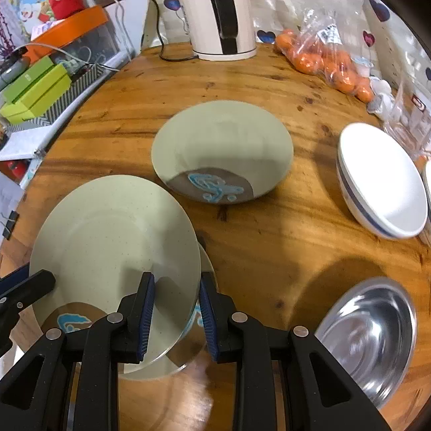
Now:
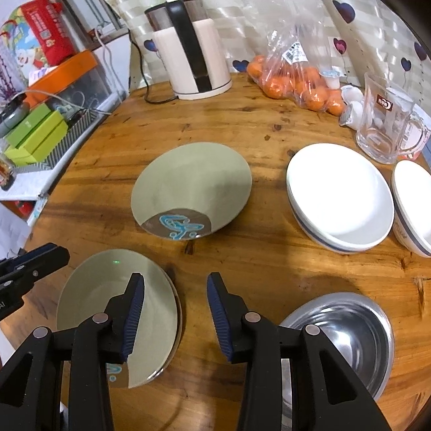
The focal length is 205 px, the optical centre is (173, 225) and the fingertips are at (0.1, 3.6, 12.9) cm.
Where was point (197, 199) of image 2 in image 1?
[233, 160]
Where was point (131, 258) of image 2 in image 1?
[154, 222]
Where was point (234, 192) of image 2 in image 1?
[275, 158]
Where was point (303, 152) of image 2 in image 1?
[350, 129]
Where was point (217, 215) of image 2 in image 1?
[258, 180]
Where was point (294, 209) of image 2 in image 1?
[347, 182]
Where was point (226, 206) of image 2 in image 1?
[267, 172]
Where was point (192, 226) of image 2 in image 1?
[230, 188]
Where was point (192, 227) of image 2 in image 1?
[229, 189]
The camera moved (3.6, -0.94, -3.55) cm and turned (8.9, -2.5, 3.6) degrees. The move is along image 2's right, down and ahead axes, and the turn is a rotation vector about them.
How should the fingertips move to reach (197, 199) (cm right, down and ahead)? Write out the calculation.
Match in image 1: (233, 160)
Lens distortion: small
With the camera's turn undone = (233, 160) rotated by (-8.9, 2.5, -3.6) degrees = (237, 189)
Disparity in x = 237 − 197 = 40 px
Pixels from centre = 237 − 173 = 64 px
Depth = (focal length × move right − pixels from centre × move ahead) ÷ disparity = (205 × 3.6 − 64 × (-3.55)) ÷ 40 = (738 − (-227.2)) ÷ 40 = 965.2 ÷ 40 = 24.1 cm
Right of the camera = (x − centre x) × depth ÷ focal length = (197 − 173) × 24.1 ÷ 205 = 2.8 cm
Down from the camera = (y − centre y) × depth ÷ focal length = (199 − 225) × 24.1 ÷ 205 = -3.1 cm
From the fingertips = (right, down, depth) − fingertips = (2.8, -3.1, 24.1) − (0.1, 3.6, 12.9) = (2.7, -6.7, 11.2) cm
Would closing now pinch that exact spot? no
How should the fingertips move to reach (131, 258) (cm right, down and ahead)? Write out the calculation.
Match in image 1: (154, 222)
Lens distortion: small
With the camera's turn undone = (154, 222) rotated by (-8.9, 2.5, -3.6) degrees = (164, 255)
Disparity in x = 164 − 131 = 33 px
Pixels from centre = 164 − 173 = -9 px
Depth = (focal length × move right − pixels from centre × move ahead) ÷ disparity = (205 × 3.6 − (-9) × (-3.55)) ÷ 33 = (738 − 31.95) ÷ 33 = 706.05 ÷ 33 = 21.4 cm
Right of the camera = (x − centre x) × depth ÷ focal length = (131 − 173) × 21.4 ÷ 205 = -4.4 cm
Down from the camera = (y − centre y) × depth ÷ focal length = (258 − 225) × 21.4 ÷ 205 = 3.4 cm
From the fingertips = (right, down, depth) − fingertips = (-4.4, 3.4, 21.4) − (0.1, 3.6, 12.9) = (-4.5, -0.2, 8.5) cm
Would closing now pinch that exact spot? no
